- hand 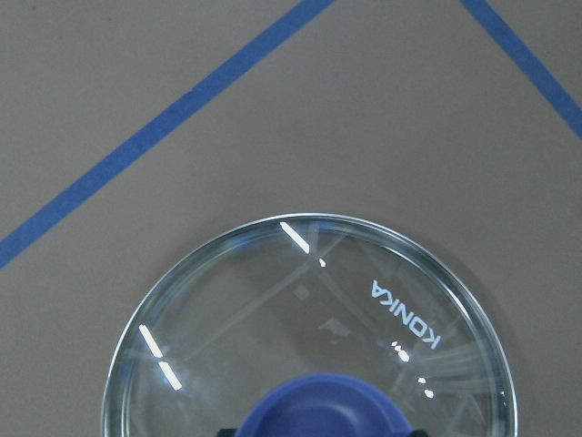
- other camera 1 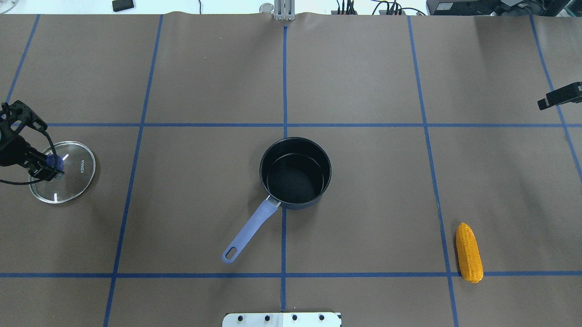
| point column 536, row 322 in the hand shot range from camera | 198 millimeters |
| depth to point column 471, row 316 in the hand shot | 195 millimeters |
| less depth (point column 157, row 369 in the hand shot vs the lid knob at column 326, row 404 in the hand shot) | the lid knob at column 326, row 404 in the hand shot |
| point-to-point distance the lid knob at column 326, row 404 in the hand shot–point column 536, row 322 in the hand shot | 112 millimeters |
